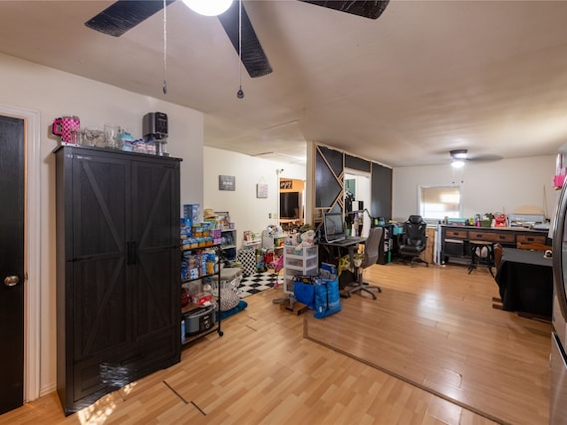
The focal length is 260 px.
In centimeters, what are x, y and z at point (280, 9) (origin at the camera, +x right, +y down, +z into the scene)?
(-1, -107, 138)

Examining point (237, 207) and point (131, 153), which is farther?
point (237, 207)

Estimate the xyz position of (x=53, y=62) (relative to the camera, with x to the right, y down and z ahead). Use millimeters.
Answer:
(-1667, -1093, 1973)

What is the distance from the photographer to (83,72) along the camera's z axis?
211cm

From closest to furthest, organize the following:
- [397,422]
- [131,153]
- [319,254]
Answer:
[397,422] < [131,153] < [319,254]

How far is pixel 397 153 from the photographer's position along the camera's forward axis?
203 inches

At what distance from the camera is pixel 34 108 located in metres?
1.98

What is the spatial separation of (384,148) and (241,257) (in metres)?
3.39

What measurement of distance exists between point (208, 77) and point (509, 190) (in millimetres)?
6615

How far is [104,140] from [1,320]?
4.72 ft

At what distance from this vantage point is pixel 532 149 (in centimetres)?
458

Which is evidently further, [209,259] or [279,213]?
[279,213]

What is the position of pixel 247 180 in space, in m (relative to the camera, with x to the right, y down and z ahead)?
(-0.72, -0.65, 5.40)

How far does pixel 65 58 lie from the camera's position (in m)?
1.92

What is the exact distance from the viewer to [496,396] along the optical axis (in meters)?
1.89

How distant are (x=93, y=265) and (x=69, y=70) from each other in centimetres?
151

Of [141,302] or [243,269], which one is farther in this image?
[243,269]

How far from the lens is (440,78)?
2.05 metres

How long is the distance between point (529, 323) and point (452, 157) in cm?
319

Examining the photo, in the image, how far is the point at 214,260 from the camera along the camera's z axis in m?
2.83

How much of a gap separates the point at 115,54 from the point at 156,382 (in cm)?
249

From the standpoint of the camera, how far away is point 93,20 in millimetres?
1227

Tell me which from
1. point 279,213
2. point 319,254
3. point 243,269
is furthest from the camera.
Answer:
point 279,213
